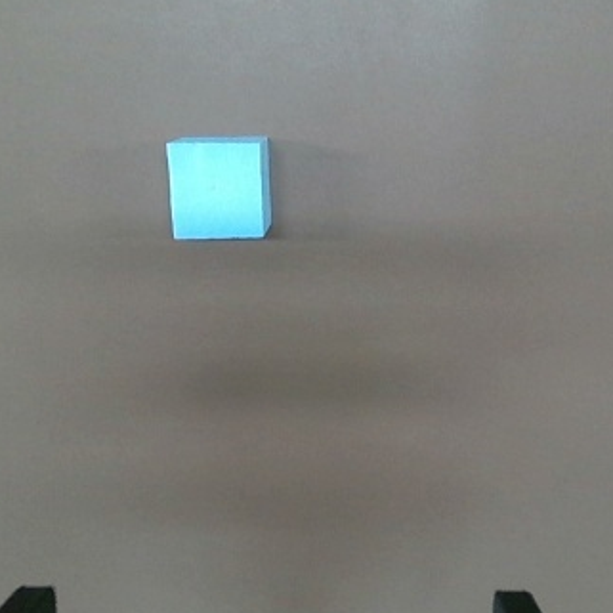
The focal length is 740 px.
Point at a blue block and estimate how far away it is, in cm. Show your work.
Pixel: (218, 174)
Edge pixels: (169, 189), (269, 186)
Size in the image = √((269 - 169)² + (189 - 186)²) = 100 px
Real size ≈ 6.5 cm
Depth = focal length × real size / size in the image = 740 × 6.5 / 100 = 48.1 cm
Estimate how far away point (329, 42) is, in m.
0.501
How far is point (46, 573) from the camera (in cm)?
63.4
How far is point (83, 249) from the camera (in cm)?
54.5
